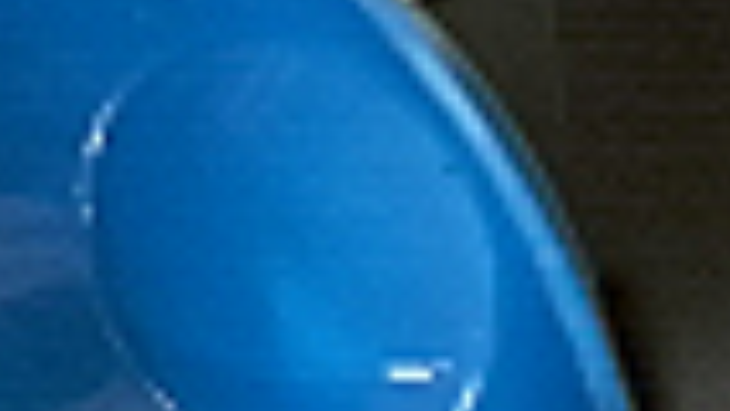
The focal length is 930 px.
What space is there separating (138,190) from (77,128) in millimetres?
17

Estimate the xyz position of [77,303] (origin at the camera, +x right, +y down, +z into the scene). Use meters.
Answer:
(-0.061, 0.021, 0.203)

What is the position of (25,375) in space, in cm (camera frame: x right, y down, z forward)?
(-7.1, 3.6, 20.1)

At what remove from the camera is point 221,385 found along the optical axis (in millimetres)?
197

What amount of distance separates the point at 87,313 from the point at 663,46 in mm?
318

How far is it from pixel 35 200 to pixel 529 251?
121 mm

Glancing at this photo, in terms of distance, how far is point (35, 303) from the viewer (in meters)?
0.200

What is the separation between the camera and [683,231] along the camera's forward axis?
1.353ft

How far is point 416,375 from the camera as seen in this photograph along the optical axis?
0.174 m

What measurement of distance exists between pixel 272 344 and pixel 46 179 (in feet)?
0.188

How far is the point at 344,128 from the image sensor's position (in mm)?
166

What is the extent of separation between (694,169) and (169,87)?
30.0 cm

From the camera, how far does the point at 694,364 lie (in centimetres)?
40.1

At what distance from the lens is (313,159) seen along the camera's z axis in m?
0.172

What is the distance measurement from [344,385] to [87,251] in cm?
6.3

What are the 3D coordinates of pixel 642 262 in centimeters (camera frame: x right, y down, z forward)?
(12.7, 2.6, 41.8)

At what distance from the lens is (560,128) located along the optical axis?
18.83 inches

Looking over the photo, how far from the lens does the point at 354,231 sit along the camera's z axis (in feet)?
0.564
